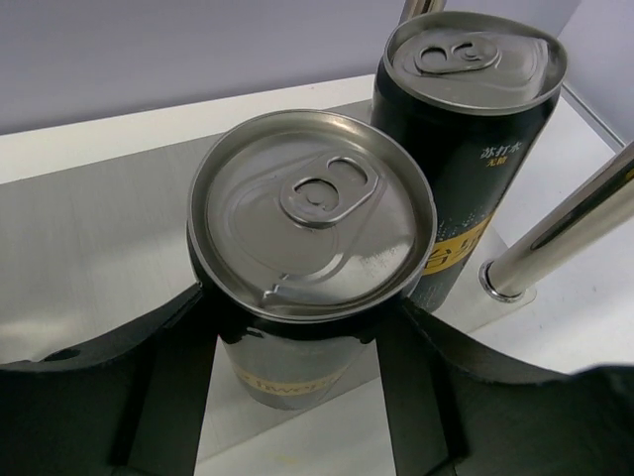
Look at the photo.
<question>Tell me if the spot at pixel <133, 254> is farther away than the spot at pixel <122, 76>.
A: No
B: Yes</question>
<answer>A</answer>
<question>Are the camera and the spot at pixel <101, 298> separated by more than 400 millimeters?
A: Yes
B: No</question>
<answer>B</answer>
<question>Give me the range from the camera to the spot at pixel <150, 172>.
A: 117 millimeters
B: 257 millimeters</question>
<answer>B</answer>
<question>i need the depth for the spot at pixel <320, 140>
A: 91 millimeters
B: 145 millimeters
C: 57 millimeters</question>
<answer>A</answer>
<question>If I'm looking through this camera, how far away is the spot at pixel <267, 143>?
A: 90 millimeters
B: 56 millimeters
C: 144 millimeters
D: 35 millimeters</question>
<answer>A</answer>
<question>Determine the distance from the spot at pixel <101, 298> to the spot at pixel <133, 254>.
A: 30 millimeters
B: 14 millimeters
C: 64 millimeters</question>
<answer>A</answer>
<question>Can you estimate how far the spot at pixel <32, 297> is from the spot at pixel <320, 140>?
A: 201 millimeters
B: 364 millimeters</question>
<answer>A</answer>
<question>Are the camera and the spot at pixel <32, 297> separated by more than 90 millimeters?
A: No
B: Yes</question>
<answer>B</answer>
